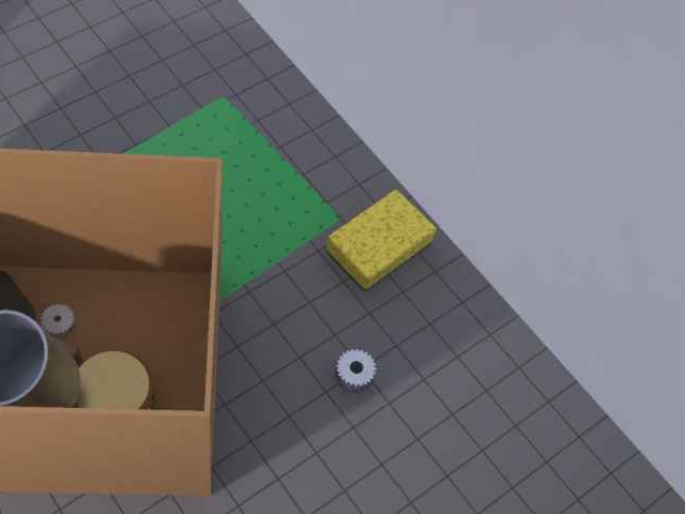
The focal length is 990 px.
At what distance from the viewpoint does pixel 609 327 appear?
6.251ft

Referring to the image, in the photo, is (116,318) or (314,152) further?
(314,152)

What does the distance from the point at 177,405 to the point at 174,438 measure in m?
0.189

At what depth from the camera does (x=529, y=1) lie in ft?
7.625

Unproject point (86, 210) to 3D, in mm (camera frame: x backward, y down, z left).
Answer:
(-1003, -48, 262)

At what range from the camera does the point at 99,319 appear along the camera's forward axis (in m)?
1.077

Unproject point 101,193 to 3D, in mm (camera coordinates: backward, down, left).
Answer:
(-977, -63, 240)

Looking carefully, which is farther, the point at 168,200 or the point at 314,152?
the point at 314,152

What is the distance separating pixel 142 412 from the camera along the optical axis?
31.61 inches

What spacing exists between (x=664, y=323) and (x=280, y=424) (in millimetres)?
1115

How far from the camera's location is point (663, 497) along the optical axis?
105.0 cm

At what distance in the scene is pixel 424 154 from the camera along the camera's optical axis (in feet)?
6.776

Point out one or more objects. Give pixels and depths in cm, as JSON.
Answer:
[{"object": "gear", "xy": [61, 316], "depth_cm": 106.2}, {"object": "sponge", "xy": [380, 240], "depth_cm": 113.2}, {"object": "can", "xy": [115, 381], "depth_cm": 100.6}]

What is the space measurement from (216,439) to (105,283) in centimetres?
22.2

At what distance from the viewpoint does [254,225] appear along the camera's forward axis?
1.163 metres

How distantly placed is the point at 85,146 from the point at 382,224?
0.375 metres

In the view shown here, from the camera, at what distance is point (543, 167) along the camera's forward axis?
2082 millimetres
